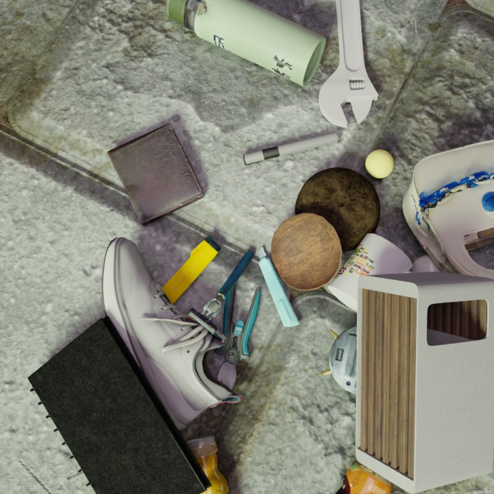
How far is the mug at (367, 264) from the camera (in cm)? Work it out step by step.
Opposite edges: (394, 244), (345, 305)
Actual size across the view ≈ 10.4 cm
Size in the image = √((394 − 345)² + (305 − 244)²) = 78 px
Focal length ≈ 630 px
Depth = focal length × actual size ÷ size in the image = 630 × 10.4 ÷ 78 = 84.0 cm
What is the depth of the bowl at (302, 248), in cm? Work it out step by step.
Opposite edges: (306, 213), (306, 291)
Actual size across the view ≈ 10.6 cm
Size in the image = 291 − 213 = 78 px
Depth = focal length × actual size ÷ size in the image = 630 × 10.6 ÷ 78 = 85.6 cm
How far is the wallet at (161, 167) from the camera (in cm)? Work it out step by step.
Opposite edges: (139, 136), (173, 211)
Actual size across the view ≈ 11.6 cm
Size in the image = √((173 − 139)² + (211 − 136)²) = 82 px
Depth = focal length × actual size ÷ size in the image = 630 × 11.6 ÷ 82 = 89.1 cm
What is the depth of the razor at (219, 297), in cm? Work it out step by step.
Opposite edges: (255, 249), (197, 320)
Actual size across the view ≈ 11.9 cm
Size in the image = √((255 − 197)² + (320 − 249)²) = 92 px
Depth = focal length × actual size ÷ size in the image = 630 × 11.9 ÷ 92 = 81.5 cm
